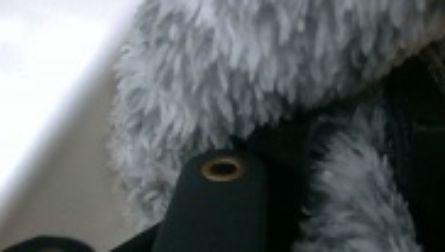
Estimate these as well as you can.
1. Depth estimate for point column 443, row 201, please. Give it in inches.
2.9
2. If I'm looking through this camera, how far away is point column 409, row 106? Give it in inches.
3.1
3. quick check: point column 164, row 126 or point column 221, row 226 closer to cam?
point column 221, row 226
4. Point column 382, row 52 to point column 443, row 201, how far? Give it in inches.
0.9
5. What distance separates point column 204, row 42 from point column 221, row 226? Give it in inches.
1.1
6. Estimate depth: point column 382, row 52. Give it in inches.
2.9
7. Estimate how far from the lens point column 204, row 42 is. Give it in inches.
3.1
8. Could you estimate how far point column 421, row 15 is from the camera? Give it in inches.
2.7
